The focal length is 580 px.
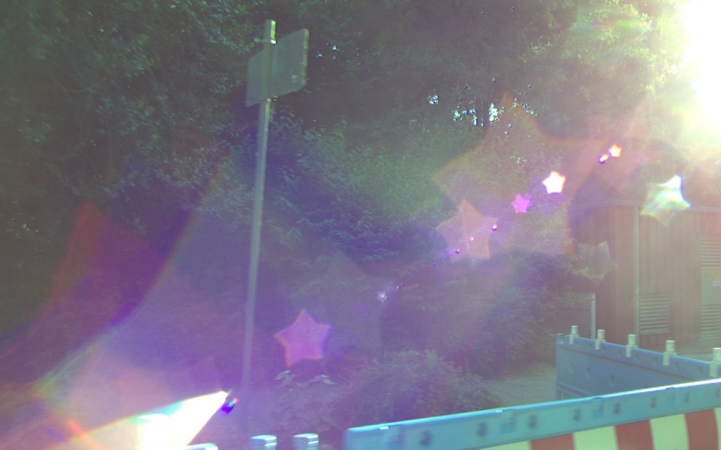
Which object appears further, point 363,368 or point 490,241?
point 490,241

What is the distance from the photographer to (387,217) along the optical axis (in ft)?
27.5

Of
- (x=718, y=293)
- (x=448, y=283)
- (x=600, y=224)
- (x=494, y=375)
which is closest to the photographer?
(x=494, y=375)

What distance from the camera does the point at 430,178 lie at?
976 cm

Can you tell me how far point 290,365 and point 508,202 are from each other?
13.7 feet

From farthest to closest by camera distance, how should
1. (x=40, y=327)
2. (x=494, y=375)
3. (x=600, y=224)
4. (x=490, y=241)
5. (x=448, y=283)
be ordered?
1. (x=600, y=224)
2. (x=490, y=241)
3. (x=448, y=283)
4. (x=494, y=375)
5. (x=40, y=327)

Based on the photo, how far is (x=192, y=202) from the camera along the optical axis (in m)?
7.49

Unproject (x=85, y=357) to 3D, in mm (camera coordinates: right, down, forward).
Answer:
(-3324, 1560, 7319)

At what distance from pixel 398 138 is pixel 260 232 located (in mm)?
3718

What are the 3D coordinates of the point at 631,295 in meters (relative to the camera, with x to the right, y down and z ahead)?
(5.25, 1.29, 10.72)

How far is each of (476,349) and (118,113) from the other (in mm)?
5309

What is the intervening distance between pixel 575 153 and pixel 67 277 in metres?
17.7

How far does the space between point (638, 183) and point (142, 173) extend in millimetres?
10940

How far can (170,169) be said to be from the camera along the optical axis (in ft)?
22.4

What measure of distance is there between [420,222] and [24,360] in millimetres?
5166

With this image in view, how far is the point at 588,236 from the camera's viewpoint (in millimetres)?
11101

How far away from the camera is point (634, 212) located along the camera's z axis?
10949 millimetres

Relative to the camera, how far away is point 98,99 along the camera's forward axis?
6885 mm

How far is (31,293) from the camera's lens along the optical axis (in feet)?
24.5

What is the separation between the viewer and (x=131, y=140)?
23.6ft

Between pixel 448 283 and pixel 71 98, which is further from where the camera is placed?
pixel 448 283

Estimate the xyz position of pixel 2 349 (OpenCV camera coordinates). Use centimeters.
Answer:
(-413, 141, 709)

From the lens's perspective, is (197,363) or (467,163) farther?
(467,163)
